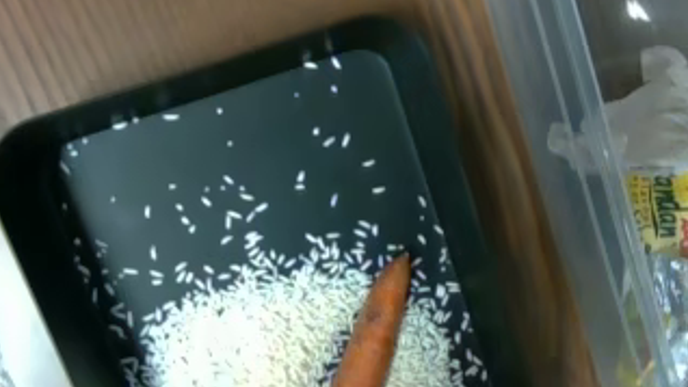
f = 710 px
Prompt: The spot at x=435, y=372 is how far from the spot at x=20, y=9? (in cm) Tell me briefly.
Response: The distance separating the spot at x=20, y=9 and the spot at x=435, y=372 is roughly 25.8 centimeters.

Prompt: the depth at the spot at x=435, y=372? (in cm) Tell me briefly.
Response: The spot at x=435, y=372 sits 35.5 centimeters from the camera.

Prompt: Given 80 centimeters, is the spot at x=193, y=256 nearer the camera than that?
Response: Yes

